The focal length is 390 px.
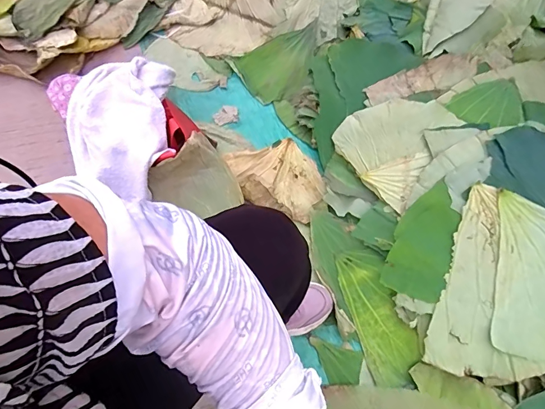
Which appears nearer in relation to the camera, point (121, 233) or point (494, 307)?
point (121, 233)

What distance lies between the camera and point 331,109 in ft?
2.887

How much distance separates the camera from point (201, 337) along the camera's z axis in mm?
264

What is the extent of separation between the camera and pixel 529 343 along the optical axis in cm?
65.5

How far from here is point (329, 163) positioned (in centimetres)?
87.2

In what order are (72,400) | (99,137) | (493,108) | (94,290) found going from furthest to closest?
(493,108)
(99,137)
(72,400)
(94,290)

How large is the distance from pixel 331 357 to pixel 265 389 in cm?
49.1

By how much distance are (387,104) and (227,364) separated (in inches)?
28.29

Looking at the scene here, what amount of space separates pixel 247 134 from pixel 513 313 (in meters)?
0.652

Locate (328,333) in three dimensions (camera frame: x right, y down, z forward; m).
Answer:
(0.107, 0.245, 0.740)

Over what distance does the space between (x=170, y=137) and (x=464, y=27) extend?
697mm

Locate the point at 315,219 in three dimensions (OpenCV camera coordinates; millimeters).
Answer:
(93, 33, 838)

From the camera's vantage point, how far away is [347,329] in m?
0.696

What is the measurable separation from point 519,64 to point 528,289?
50.2cm

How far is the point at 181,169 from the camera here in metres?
0.702

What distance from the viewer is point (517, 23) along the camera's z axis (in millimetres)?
930

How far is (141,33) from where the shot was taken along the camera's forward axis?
3.514 feet

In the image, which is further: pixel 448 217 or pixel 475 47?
pixel 475 47

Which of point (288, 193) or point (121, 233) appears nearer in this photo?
point (121, 233)

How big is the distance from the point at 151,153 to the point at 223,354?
0.465 m

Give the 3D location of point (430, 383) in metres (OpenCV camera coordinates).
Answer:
(0.275, 0.311, 0.678)

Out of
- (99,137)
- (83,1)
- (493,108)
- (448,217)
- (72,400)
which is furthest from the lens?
(83,1)

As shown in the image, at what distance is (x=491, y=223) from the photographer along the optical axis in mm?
701
